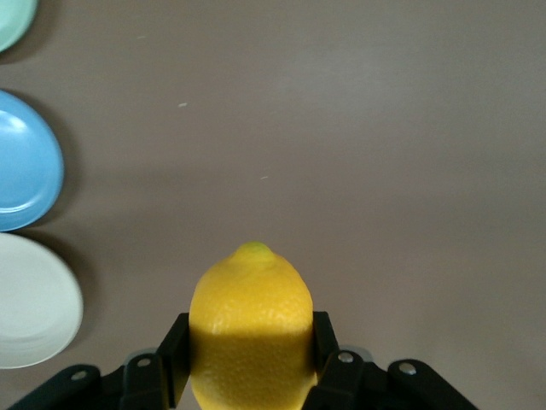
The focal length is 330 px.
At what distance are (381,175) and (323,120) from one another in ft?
0.428

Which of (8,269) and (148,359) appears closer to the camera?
(148,359)

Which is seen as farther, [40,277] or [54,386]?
[40,277]

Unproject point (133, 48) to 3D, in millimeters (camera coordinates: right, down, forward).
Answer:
(-193, -216, 447)

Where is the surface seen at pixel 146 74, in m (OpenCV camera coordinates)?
(-0.180, -0.183, 0.457)

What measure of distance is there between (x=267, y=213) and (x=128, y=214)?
214mm

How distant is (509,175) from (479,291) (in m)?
0.218

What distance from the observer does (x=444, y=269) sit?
0.587 metres

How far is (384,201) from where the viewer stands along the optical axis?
541 mm

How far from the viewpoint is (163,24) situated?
0.443 metres

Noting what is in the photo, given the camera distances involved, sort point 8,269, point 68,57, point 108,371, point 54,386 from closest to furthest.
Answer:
point 54,386 → point 68,57 → point 8,269 → point 108,371

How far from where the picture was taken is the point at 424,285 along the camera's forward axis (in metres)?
0.591

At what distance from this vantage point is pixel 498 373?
2.179 ft

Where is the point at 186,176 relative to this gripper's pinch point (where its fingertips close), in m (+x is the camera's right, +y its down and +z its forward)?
(-0.123, -0.105, 0.335)

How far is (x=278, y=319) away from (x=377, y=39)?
1.538ft

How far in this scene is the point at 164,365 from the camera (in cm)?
11.7

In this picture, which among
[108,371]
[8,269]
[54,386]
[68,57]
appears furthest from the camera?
[108,371]

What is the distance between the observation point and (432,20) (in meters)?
0.475

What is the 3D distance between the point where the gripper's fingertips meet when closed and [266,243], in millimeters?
375

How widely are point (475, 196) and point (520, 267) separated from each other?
0.178 metres

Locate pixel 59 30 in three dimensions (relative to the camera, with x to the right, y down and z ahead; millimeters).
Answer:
(-286, -233, 433)

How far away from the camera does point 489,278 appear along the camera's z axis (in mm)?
601

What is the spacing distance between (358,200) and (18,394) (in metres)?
0.670

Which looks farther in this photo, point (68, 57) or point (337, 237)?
point (337, 237)

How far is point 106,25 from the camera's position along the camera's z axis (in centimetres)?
43.7

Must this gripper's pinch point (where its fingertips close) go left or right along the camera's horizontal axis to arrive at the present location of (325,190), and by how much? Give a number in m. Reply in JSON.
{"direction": "right", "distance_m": 0.091}

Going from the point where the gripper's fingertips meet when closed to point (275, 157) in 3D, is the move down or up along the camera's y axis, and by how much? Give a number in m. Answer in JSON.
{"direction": "up", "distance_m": 0.134}
